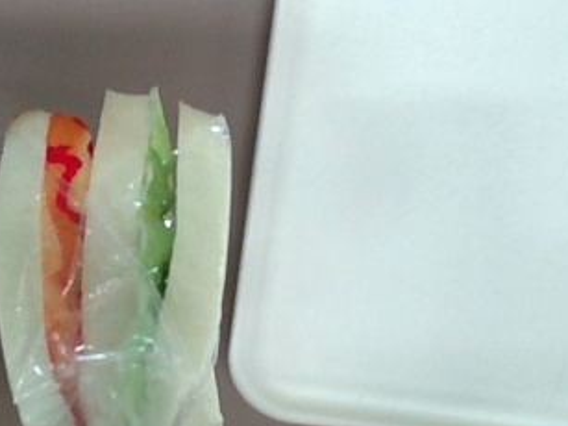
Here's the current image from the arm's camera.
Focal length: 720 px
**Question:** depth from camera for the sandwich @ (110, 282)
**Answer:** 13.3 cm

**Question:** depth from camera for the tray @ (539, 102)
**Answer:** 30.5 cm

**Question:** depth from camera for point (261, 121)
**Answer:** 30.2 cm

**Question:** depth from camera for point (415, 187)
**Answer:** 31.6 cm

**Question:** depth from camera for point (539, 232)
**Answer:** 32.5 cm

**Question:** depth from camera for point (235, 295)
**Answer:** 33.1 cm

**Question:** Do you think point (481, 328) or point (169, 202) is closer to the camera?
**Answer:** point (169, 202)

